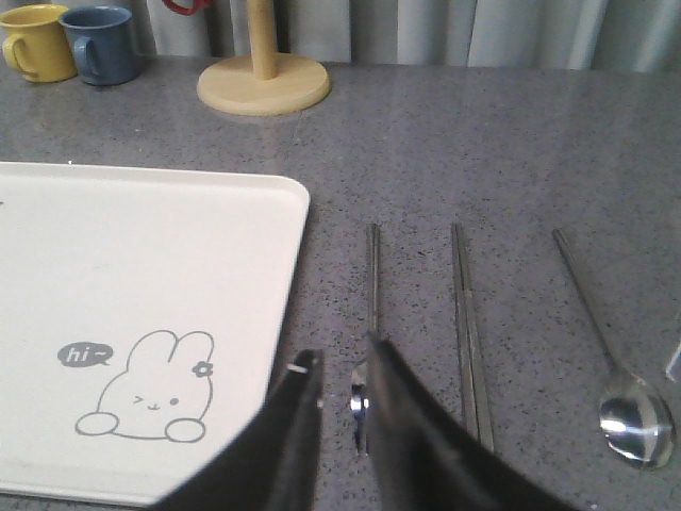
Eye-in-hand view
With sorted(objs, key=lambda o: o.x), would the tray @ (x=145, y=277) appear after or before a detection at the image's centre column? before
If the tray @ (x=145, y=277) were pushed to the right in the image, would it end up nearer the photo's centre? yes
